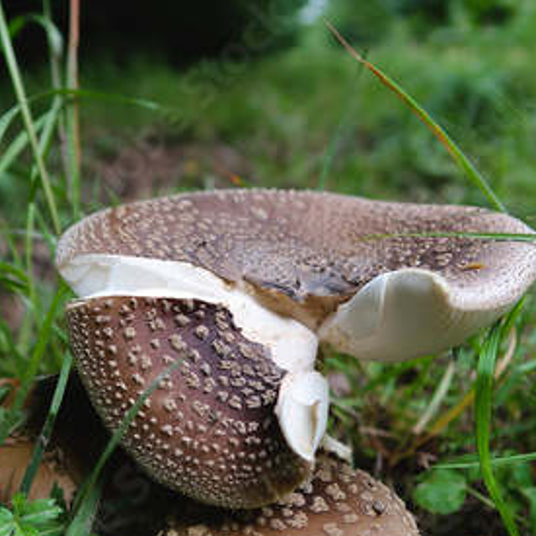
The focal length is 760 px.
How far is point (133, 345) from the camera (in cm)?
17.4
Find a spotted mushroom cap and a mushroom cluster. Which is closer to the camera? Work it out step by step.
Spotted mushroom cap: at (326, 260), depth ≈ 20.6 cm
Mushroom cluster: at (264, 381), depth ≈ 17.7 cm
Compare the depths: 17.7 < 20.6
Closer to the camera: mushroom cluster
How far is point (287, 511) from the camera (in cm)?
18.3
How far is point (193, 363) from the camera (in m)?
0.177
